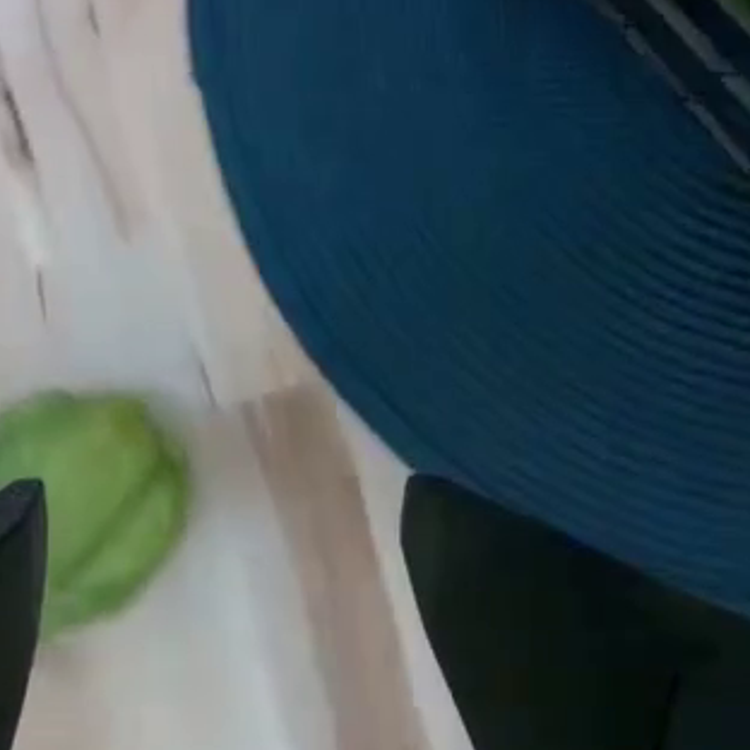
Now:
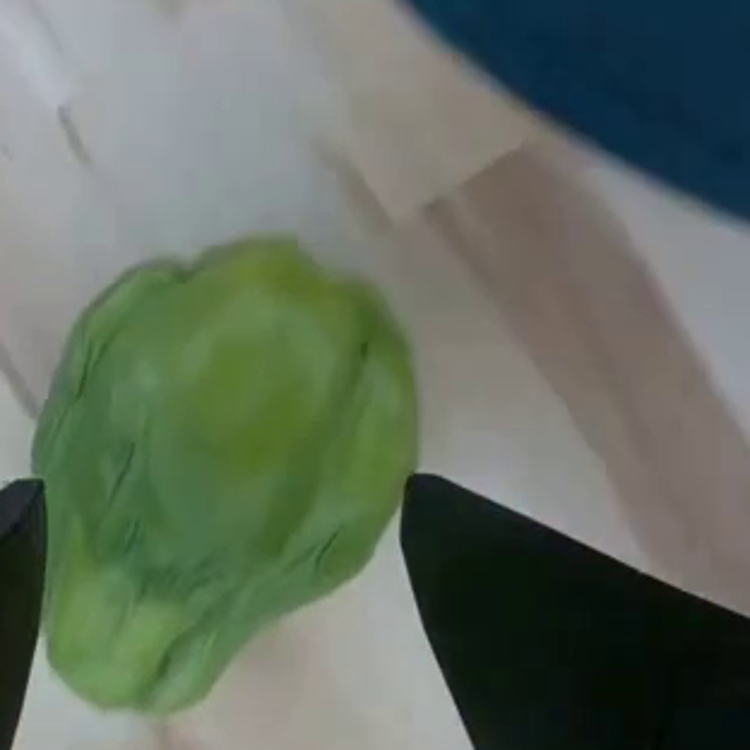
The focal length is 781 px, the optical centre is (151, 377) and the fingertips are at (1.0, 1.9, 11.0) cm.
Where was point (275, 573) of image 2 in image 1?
[70, 598]
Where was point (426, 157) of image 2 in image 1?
[248, 372]
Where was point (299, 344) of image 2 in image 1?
[115, 462]
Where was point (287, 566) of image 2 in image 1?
[78, 596]
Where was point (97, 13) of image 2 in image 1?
[79, 219]
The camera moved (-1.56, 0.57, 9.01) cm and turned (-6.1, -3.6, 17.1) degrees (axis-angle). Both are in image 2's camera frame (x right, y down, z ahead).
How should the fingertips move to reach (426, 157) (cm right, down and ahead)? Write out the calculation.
Same point in image 1: (248, 372)
Lens distortion: small
Corrected for the turn = (248, 372) rotated by (6.1, 3.6, -17.1) degrees = (280, 253)
Shift in x = 280 - 426 = -146 px
Pixels from centre = 280 - 151 = 129 px
Depth = (focal length × move right - pixels from centre × move ahead) / shift = (781 × (-1.56) - 129 × 9.01) / (-146) = (-1218.36 - 1162.29) / (-146) = -2380.65 / (-146) = 16.3 cm
Right of the camera = (x - centre x) × depth / focal length = (426 - 151) × 16.3 / 781 = 5.7 cm
Down from the camera = (y - centre y) × depth / focal length = (157 - 377) × 16.3 / 781 = -4.6 cm
Offset = (right, down, depth) - fingertips = (5.7, -4.6, 16.3) - (1.0, 1.9, 11.0) = (4.7, -6.5, 5.3) cm
Would the fingertips close on that exact spot? no
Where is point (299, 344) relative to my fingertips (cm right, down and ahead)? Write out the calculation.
Same point in image 1: (115, 462)
Lens distortion: small
Corrected for the turn = (115, 462) rotated by (6.1, 3.6, -17.1) degrees = (178, 379)
Shift in x = 178 - 299 = -121 px
Pixels from centre = 178 - 151 = 27 px
Depth = (focal length × move right - pixels from centre × move ahead) / shift = (781 × (-1.56) - 27 × 9.01) / (-121) = (-1218.36 - 243.27) / (-121) = -1461.63 / (-121) = 12.1 cm
Right of the camera = (x - centre x) × depth / focal length = (299 - 151) × 12.1 / 781 = 2.3 cm
Down from the camera = (y - centre y) × depth / focal length = (344 - 377) × 12.1 / 781 = -0.5 cm
Offset = (right, down, depth) - fingertips = (2.3, -0.5, 12.1) - (1.0, 1.9, 11.0) = (1.3, -2.4, 1.1) cm
Would the fingertips close on that exact spot? no
